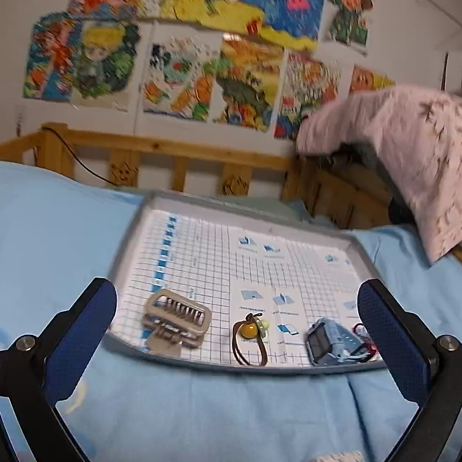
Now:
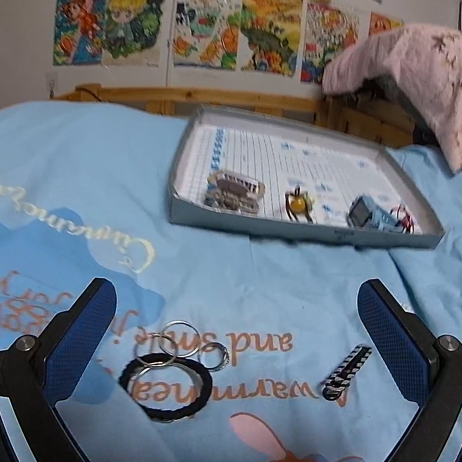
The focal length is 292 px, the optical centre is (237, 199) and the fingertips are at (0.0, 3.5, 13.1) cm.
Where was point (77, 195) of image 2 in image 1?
[6, 310]
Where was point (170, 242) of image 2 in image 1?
[103, 380]
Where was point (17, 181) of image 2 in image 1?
out of view
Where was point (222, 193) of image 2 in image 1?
[161, 324]
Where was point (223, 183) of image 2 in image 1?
[163, 311]
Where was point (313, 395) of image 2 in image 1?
out of view
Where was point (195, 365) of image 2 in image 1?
out of view
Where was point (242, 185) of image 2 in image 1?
[185, 313]
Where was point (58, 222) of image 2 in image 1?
out of view
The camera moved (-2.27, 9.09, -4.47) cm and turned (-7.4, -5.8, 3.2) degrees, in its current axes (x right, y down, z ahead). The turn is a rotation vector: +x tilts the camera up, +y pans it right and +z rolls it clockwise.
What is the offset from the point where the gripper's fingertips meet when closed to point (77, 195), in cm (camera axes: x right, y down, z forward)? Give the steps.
Match in image 1: (6, 310)
Lens distortion: too large to triangulate
Estimated depth ≈ 26.7 cm
Right of the camera ≈ -16.4 cm
Down from the camera ≈ -0.4 cm
From the fingertips = (right, down, depth) − fingertips = (-16.4, -0.4, 26.7) − (0.0, 3.5, 13.1) = (-16.4, -3.9, 13.6) cm
Between the fingers? no
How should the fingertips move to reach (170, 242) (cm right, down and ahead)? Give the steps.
Match in image 1: (103, 380)
Lens distortion: too large to triangulate
Estimated depth ≈ 27.0 cm
Right of the camera ≈ -6.3 cm
Down from the camera ≈ 4.1 cm
From the fingertips = (right, down, depth) − fingertips = (-6.3, 4.1, 27.0) − (0.0, 3.5, 13.1) = (-6.3, 0.6, 13.9) cm
Between the fingers? no
